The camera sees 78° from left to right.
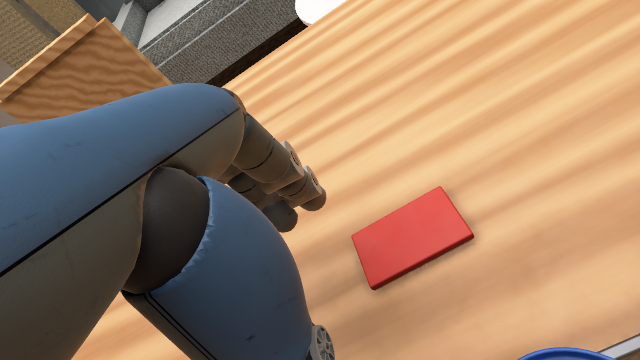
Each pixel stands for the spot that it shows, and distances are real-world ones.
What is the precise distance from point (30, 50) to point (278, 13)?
180.4 cm

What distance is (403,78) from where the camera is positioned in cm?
47.5

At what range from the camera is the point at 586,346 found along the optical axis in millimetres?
234

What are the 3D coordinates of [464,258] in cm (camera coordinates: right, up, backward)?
(11.1, -6.0, -30.4)

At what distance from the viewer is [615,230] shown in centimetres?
26.3

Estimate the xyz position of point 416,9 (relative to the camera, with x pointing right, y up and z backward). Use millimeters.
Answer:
(134, 237, -552)

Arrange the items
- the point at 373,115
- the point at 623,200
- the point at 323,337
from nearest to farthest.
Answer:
the point at 323,337
the point at 623,200
the point at 373,115

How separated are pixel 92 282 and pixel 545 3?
495 mm

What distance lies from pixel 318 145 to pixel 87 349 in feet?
1.212

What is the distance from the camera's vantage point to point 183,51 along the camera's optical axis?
85.05 inches

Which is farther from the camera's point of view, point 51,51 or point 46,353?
point 51,51

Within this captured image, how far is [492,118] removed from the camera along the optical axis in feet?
1.215

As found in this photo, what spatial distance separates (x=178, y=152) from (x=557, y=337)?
0.248 metres

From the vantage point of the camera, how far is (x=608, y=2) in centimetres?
38.2

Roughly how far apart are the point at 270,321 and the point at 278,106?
19.25 inches

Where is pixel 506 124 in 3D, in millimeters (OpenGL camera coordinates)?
(168, 50, -358)

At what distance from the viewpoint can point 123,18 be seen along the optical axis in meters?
2.318

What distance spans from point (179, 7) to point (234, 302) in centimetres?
248.0

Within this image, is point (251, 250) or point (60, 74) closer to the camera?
point (251, 250)

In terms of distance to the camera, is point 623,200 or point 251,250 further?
point 623,200

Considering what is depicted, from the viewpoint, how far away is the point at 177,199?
0.110 m

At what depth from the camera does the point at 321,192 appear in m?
0.303

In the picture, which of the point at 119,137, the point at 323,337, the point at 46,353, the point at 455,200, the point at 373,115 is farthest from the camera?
the point at 373,115
